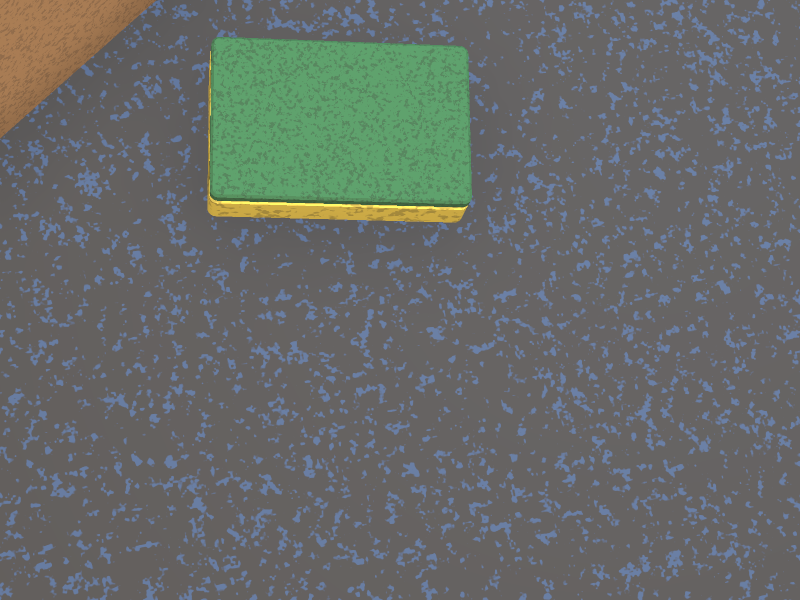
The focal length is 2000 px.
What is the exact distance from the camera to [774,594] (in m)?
0.754

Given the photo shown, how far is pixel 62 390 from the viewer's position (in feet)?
2.423

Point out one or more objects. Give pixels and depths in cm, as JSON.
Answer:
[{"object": "sponge", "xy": [338, 130], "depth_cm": 75.2}]

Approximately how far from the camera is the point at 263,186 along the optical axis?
2.435ft

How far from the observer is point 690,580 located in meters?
0.751

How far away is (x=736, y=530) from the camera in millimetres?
758

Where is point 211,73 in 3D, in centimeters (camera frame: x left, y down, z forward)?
(7.1, -8.5, 75.2)

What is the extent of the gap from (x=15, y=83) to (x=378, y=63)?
5.37 inches

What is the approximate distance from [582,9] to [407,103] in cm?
9.6

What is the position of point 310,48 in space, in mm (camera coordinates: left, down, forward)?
(34, -95, 759)

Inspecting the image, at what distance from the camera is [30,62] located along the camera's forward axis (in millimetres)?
723

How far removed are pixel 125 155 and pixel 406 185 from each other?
4.30 inches

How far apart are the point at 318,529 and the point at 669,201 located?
191 mm

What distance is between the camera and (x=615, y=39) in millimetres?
806

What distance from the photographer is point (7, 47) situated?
692mm
